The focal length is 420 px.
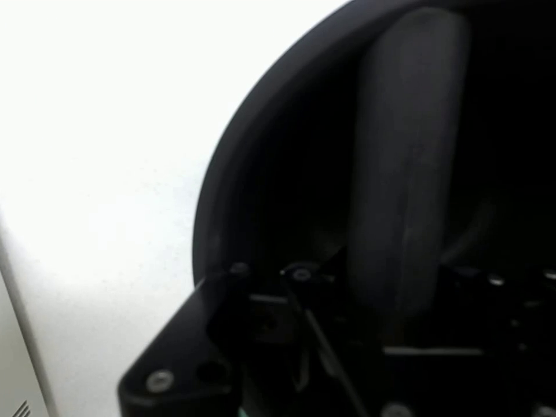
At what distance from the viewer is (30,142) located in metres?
0.38

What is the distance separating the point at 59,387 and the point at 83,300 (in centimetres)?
12.0

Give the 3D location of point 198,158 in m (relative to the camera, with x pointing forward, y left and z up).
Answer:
(0.378, 0.070, 0.044)

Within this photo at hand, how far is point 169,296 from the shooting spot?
0.43m

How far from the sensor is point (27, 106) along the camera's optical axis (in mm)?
371

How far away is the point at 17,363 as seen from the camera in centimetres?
43.0

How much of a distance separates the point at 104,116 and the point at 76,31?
68 mm

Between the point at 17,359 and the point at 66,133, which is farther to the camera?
the point at 17,359

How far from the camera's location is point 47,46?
35.3 centimetres

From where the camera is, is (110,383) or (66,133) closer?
(66,133)

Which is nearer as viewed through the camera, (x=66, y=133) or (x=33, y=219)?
(x=66, y=133)

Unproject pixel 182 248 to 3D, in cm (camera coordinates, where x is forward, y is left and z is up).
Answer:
(40.8, 9.1, -3.8)

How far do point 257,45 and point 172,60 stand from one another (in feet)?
0.23

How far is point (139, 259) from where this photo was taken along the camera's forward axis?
0.42m

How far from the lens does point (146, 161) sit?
381 mm

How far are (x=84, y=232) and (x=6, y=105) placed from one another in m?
0.13

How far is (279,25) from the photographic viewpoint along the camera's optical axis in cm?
33.6

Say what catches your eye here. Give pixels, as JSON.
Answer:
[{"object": "dim grey band", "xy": [411, 151]}]
